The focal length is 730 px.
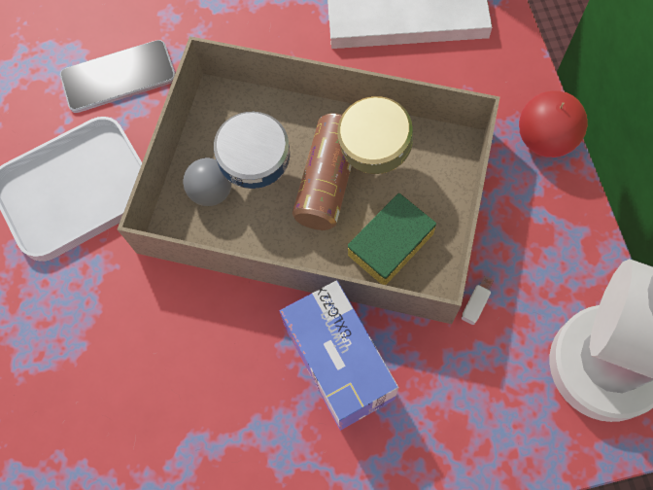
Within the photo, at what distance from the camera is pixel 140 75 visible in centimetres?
94.9

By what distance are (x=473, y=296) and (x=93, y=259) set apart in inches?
17.60

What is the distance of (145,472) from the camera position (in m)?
0.78

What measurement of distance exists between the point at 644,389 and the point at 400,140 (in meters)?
0.37

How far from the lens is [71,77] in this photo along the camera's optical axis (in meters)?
0.95

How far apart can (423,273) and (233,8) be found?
45.3 centimetres

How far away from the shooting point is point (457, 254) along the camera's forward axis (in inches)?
33.59

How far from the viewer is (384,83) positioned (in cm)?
87.0

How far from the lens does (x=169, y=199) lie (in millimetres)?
891

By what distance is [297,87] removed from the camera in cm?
92.8

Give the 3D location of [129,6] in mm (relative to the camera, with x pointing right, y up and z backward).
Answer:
(-268, 325, -999)

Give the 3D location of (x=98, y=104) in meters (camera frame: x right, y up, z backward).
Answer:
(-0.291, 0.180, -0.939)

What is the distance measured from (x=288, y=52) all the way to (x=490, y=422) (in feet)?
1.75

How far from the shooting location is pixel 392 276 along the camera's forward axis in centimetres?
83.5

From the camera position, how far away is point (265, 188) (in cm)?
89.2

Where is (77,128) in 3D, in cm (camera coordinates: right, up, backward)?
(-31.0, 14.4, -91.3)

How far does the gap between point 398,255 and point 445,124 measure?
0.20 meters

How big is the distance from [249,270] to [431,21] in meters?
0.41
